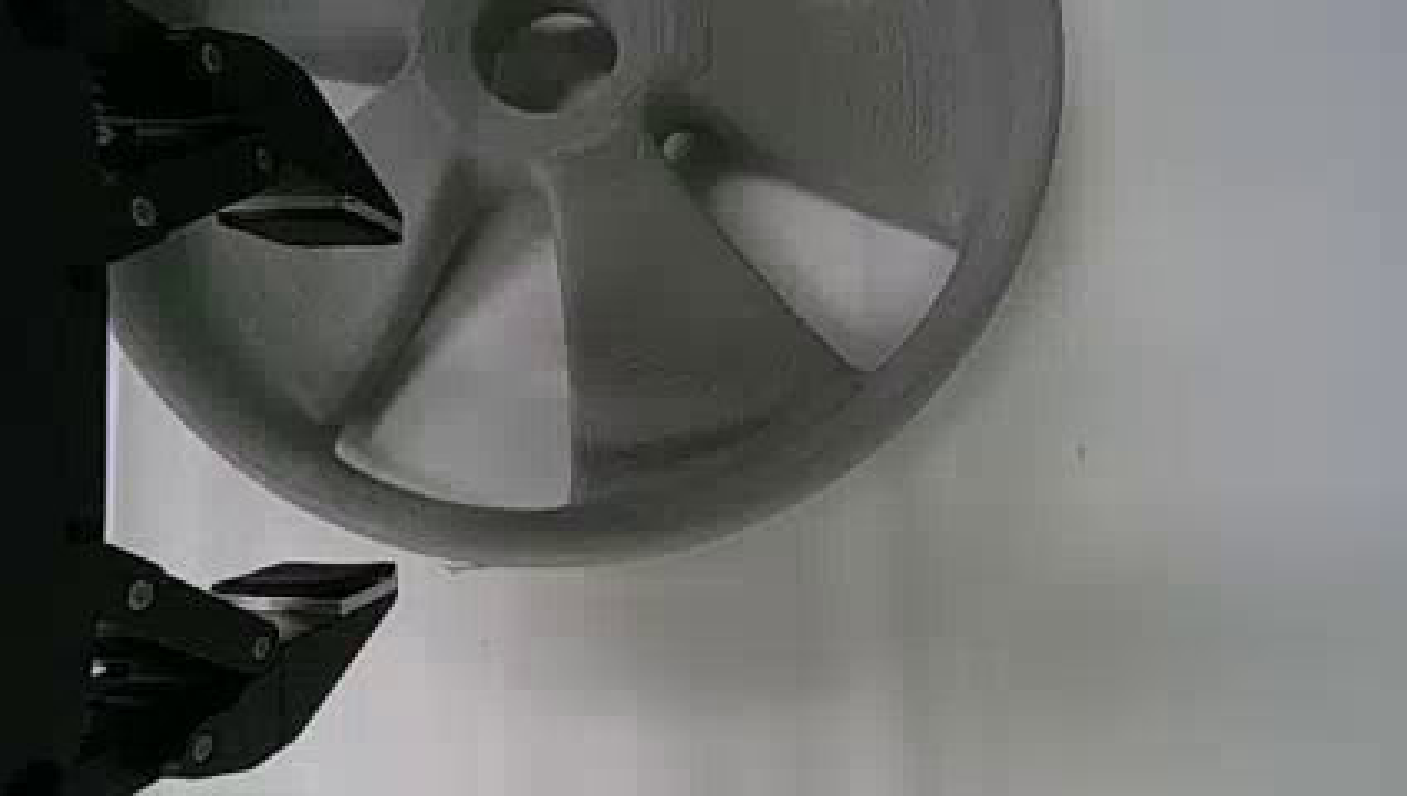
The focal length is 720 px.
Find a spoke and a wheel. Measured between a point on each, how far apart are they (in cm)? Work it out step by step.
Spoke: at (834, 101), depth ≈ 22.1 cm
Wheel: at (920, 107), depth ≈ 21.8 cm
Difference in the image plane ≈ 2.6 cm
Depth difference = 22.1 − 21.8 = 0.3 cm
Straight-line distance = √(difference in the image plane² + depth difference²) = √(2.6² + 0.3²) = 2.6 cm
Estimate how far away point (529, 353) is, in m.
0.235
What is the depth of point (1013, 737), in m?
0.215
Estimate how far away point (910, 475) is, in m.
0.225
